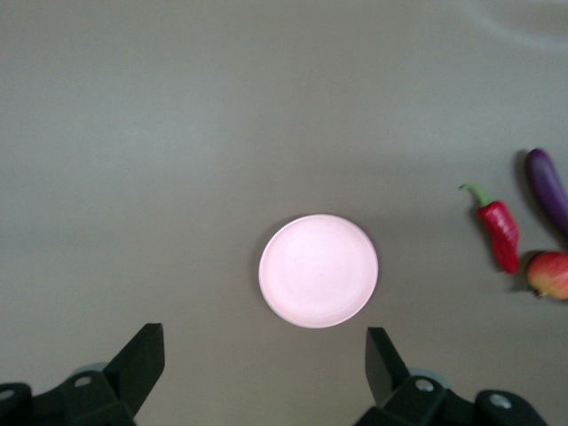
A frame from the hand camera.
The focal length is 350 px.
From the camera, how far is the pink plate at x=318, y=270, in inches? The camera sees the pink plate at x=318, y=270 at a depth of 23.5 in.
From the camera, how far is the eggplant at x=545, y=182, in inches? The camera sees the eggplant at x=545, y=182 at a depth of 21.5 in.
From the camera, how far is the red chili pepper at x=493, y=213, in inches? The camera sees the red chili pepper at x=493, y=213 at a depth of 21.9 in.
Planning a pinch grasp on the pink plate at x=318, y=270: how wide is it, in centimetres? From the image, the width of the pink plate at x=318, y=270 is estimated at 19.9 cm.
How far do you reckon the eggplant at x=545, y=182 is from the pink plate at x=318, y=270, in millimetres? The eggplant at x=545, y=182 and the pink plate at x=318, y=270 sit about 392 mm from each other.
